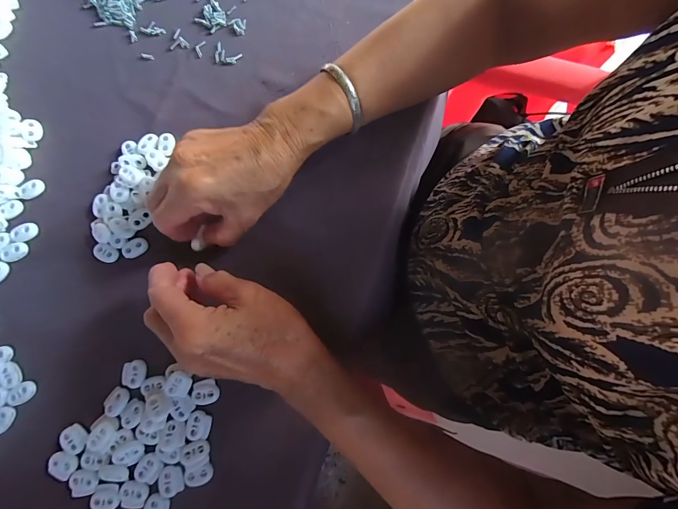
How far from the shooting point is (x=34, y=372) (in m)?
0.299

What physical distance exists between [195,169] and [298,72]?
0.169 meters

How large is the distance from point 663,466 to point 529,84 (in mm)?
361

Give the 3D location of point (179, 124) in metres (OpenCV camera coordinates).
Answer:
(-0.157, -0.129, 0.328)

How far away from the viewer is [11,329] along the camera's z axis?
1.008 feet

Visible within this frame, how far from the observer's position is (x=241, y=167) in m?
0.245

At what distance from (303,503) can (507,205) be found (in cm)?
29.9

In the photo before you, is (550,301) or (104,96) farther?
(104,96)

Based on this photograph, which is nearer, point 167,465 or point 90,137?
point 167,465

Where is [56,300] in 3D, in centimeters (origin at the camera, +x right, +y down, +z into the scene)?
(-25.6, 4.1, 31.2)

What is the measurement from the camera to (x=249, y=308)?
22.6cm

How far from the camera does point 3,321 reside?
0.308 metres

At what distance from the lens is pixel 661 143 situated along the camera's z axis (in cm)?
16.6

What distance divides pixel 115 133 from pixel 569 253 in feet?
1.334

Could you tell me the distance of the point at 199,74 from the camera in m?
0.338

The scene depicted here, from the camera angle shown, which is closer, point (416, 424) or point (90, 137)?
point (416, 424)

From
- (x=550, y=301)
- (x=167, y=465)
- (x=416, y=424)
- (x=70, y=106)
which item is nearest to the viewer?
(x=550, y=301)

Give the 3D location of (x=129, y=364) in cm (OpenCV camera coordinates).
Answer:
(-17.9, 9.3, 29.3)

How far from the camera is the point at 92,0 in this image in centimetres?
35.5

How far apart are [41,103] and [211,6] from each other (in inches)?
7.82

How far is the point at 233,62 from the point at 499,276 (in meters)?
0.330

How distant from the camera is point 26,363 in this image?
302 mm

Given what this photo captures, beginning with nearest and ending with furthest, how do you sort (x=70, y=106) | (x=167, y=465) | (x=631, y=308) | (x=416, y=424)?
(x=631, y=308)
(x=416, y=424)
(x=167, y=465)
(x=70, y=106)
